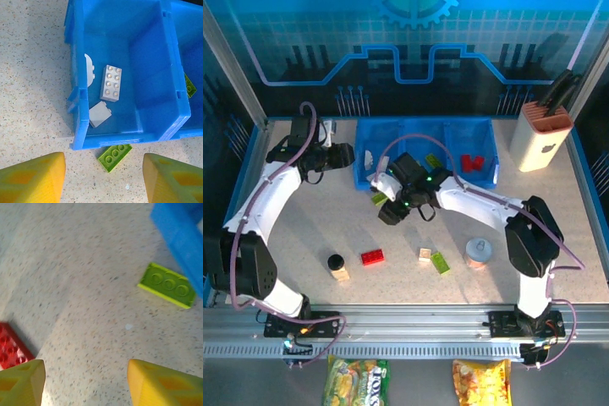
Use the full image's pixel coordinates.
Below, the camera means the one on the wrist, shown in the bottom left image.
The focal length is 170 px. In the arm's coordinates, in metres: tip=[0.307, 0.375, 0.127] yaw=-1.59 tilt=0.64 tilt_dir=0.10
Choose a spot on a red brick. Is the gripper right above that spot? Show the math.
Red brick: at (7, 345)
Going straight down, the gripper lands at: (93, 350)
Gap right in the image ≈ -0.104 m
Gap up in the image ≈ 0.006 m
Image right, in the arm's axes = (cos(yaw), sin(yaw)) = (cos(-1.59), sin(-1.59)) = (-0.019, -1.000)
Image up, in the arm's axes = (-sin(yaw), cos(yaw)) = (1.000, -0.019)
Move = gap right × image right + gap up × image up = -0.104 × (-0.019, -1.000) + 0.006 × (1.000, -0.019) = (0.008, 0.104) m
Target = tip + move = (0.307, 0.375) + (0.008, 0.104) = (0.315, 0.479) m
Length of the move = √(0.008² + 0.104²) = 0.104 m
Lined up (within 0.02 m)? 0.104 ≥ 0.02, so no
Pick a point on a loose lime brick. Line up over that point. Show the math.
Loose lime brick: at (167, 284)
Going straight down, the gripper lands at: (93, 350)
Gap right in the image ≈ 0.090 m
Gap up in the image ≈ 0.076 m
Image right, in the arm's axes = (cos(yaw), sin(yaw)) = (cos(-1.59), sin(-1.59)) = (-0.019, -1.000)
Image up, in the arm's axes = (-sin(yaw), cos(yaw)) = (1.000, -0.019)
Move = gap right × image right + gap up × image up = 0.090 × (-0.019, -1.000) + 0.076 × (1.000, -0.019) = (0.074, -0.091) m
Target = tip + move = (0.307, 0.375) + (0.074, -0.091) = (0.381, 0.284) m
Length of the move = √(0.074² + (-0.091)²) = 0.117 m
Lined up to begin with (within 0.02 m)? 0.117 ≥ 0.02, so no
